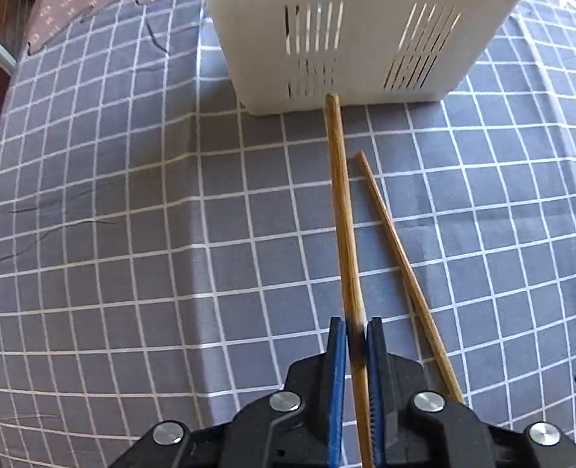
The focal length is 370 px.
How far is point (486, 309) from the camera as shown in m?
0.192

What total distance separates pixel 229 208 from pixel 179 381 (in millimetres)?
104

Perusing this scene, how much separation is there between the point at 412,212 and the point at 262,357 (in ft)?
0.388

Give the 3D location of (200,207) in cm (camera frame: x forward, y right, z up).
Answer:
(21.4, -5.1, 1.5)

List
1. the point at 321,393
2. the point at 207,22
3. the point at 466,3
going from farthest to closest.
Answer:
1. the point at 207,22
2. the point at 466,3
3. the point at 321,393

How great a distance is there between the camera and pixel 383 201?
0.209m

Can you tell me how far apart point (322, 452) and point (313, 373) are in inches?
1.04

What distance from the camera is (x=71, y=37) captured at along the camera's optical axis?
0.253m

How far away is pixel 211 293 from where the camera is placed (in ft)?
0.669

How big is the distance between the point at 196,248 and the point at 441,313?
5.67 inches

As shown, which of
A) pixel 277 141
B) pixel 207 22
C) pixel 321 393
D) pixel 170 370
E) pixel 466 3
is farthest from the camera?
pixel 207 22

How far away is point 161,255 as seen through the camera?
210 mm

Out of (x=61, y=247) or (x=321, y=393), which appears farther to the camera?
(x=61, y=247)

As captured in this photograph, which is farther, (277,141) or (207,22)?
(207,22)

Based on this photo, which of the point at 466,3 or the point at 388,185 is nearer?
the point at 466,3

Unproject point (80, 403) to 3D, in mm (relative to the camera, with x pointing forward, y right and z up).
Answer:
(196, -139, -106)

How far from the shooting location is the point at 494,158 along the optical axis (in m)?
0.210

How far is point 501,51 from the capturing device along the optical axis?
0.742ft

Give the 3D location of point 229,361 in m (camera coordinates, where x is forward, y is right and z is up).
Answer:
(0.196, -0.034, -0.069)

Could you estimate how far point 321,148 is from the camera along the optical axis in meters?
0.217

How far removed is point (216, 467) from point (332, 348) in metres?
0.048

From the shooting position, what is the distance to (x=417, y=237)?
20.3cm

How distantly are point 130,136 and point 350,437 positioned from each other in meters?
0.229
